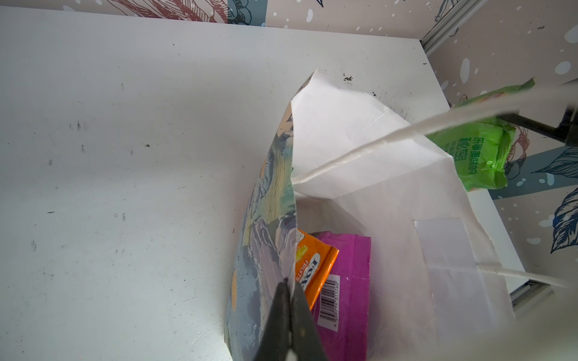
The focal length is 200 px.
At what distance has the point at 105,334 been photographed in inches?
10.15

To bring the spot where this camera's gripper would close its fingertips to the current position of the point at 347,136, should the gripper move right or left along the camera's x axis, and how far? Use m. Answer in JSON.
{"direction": "right", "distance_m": 0.049}

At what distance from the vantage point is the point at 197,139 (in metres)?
0.360

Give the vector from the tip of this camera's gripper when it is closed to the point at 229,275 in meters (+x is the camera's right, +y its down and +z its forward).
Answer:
(-0.090, 0.095, 0.221)

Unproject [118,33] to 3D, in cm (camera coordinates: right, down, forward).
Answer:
(-31.3, -24.7, 37.3)

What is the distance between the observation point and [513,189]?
554 millimetres

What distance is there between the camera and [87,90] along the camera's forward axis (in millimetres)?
331

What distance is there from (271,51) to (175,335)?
523mm

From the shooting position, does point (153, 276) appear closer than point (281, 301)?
No

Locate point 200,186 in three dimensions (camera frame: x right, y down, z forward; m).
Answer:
(-0.147, 0.016, 0.340)

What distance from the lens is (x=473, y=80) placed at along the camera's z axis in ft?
1.964

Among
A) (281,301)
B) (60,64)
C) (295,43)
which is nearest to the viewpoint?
(281,301)

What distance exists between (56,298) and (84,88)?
0.960 feet

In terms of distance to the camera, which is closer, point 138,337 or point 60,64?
point 138,337

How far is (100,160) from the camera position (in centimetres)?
30.9

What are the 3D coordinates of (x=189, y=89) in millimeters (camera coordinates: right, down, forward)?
(-185, -154, 383)

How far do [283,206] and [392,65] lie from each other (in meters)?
0.647

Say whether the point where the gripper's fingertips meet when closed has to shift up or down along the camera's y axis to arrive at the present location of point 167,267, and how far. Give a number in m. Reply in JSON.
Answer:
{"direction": "down", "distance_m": 0.074}

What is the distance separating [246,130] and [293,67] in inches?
7.81

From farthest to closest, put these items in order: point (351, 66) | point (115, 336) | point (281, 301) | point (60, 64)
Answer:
point (351, 66), point (60, 64), point (115, 336), point (281, 301)

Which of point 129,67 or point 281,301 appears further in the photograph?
point 129,67

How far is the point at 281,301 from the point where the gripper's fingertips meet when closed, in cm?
1.7

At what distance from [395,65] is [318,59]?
0.827 feet

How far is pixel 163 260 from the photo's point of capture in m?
0.297

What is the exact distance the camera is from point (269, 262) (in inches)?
4.32

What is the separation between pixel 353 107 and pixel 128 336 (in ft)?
1.213

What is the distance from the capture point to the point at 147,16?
410mm
